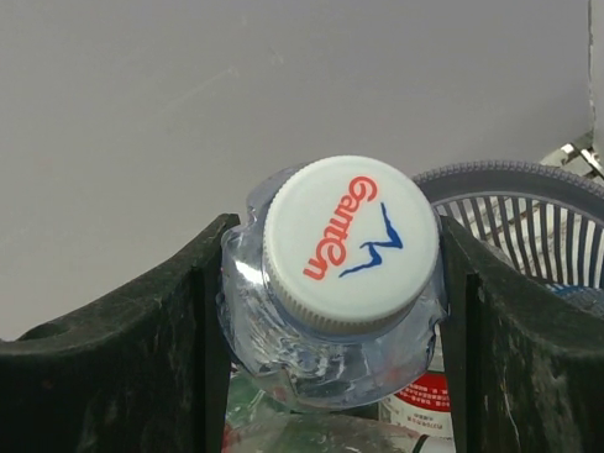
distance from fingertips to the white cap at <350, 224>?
roughly 40 millimeters

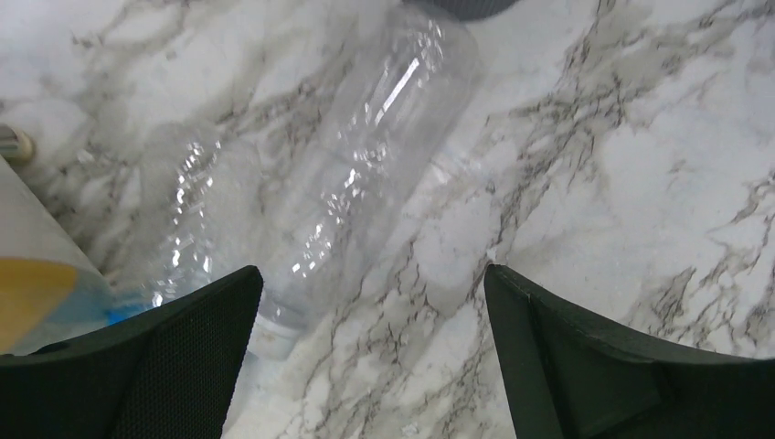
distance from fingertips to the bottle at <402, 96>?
roughly 160 millimeters

